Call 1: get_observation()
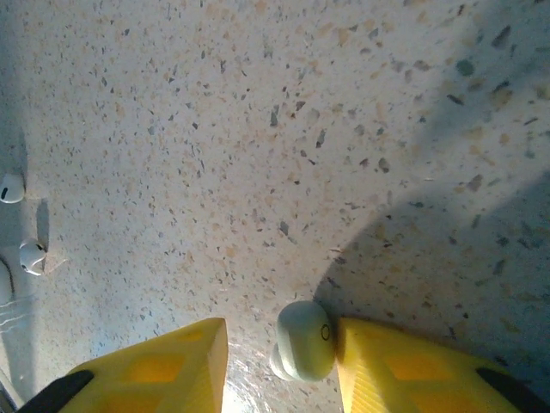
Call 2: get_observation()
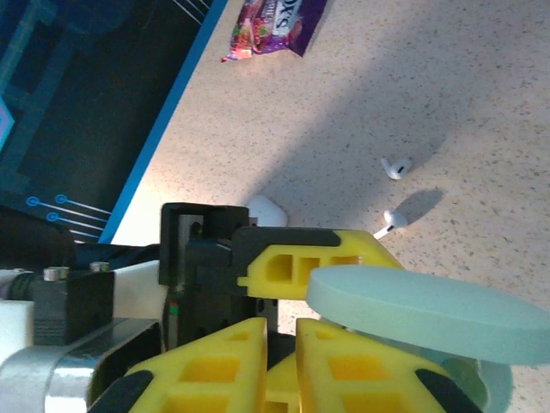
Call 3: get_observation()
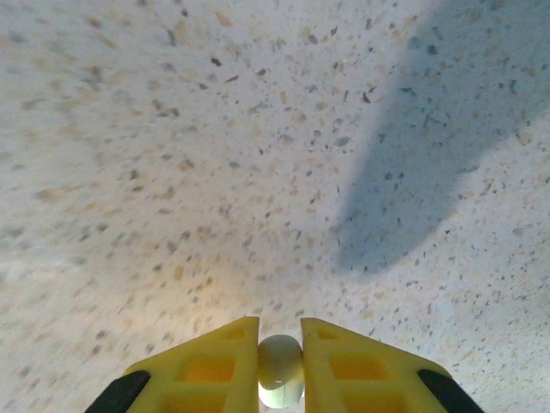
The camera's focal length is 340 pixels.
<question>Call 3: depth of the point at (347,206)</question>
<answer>approximately 10.2 cm</answer>
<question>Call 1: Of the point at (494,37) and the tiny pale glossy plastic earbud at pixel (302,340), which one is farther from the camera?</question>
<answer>the tiny pale glossy plastic earbud at pixel (302,340)</answer>
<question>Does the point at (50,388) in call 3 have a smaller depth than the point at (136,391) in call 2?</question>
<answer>no</answer>
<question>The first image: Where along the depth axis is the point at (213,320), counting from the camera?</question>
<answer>approximately 8.7 cm</answer>
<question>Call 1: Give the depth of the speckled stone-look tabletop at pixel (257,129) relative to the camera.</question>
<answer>approximately 9.9 cm</answer>
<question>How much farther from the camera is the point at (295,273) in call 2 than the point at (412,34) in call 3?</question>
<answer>3.5 cm</answer>
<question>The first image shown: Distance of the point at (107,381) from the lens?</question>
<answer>approximately 6.0 cm</answer>
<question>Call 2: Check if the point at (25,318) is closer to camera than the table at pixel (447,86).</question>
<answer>yes</answer>
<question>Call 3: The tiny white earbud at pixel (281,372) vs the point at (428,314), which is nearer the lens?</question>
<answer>the tiny white earbud at pixel (281,372)</answer>
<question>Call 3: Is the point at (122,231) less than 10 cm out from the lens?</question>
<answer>yes</answer>
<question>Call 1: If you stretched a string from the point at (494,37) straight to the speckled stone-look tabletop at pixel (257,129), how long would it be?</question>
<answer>approximately 6.0 cm</answer>
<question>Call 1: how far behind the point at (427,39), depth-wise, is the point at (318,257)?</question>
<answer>approximately 2.7 cm</answer>
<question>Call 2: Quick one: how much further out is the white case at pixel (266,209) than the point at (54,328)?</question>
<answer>approximately 30.6 cm</answer>
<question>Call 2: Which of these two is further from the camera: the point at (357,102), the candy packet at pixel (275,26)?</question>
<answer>the candy packet at pixel (275,26)</answer>
